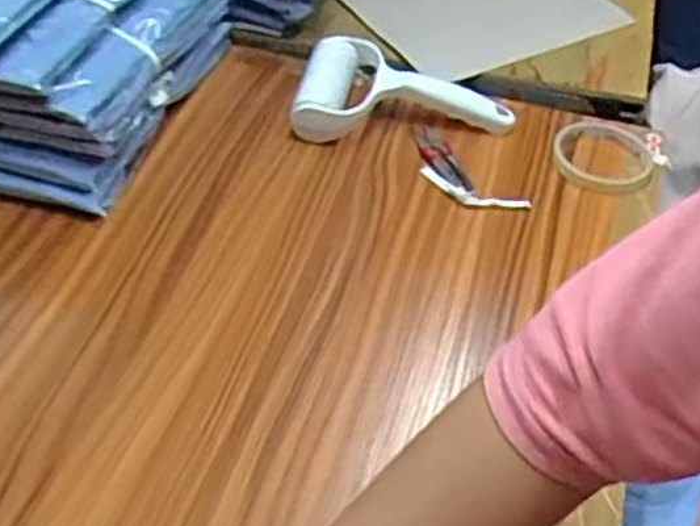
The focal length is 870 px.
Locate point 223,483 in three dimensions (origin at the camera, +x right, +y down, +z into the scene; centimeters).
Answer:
(-7.6, 13.6, 54.4)

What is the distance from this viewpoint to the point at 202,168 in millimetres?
751

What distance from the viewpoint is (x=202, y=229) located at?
2.304 ft

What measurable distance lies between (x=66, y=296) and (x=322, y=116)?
0.25 m

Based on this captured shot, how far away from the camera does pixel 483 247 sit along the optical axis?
0.69 meters

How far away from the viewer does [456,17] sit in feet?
3.10

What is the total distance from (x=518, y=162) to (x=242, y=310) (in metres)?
0.28

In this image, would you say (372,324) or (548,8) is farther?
(548,8)

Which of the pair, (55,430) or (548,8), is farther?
(548,8)

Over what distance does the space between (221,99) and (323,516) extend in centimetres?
43.9

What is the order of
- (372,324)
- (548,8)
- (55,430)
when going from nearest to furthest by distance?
1. (55,430)
2. (372,324)
3. (548,8)

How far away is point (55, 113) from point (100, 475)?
0.27 m

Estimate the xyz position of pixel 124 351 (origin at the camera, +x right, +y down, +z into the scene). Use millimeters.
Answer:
(-154, 62, 622)

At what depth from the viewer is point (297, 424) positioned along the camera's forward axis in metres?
0.57

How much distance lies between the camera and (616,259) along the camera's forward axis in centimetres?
34.6

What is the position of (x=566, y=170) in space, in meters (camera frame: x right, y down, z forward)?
(0.192, -0.082, 0.751)

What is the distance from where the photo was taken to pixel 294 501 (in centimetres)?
53.4

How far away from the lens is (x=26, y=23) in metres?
0.68

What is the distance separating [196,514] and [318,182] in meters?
0.32

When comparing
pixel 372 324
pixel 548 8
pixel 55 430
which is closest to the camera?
pixel 55 430

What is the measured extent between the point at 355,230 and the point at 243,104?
199mm

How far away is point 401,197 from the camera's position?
2.415 ft
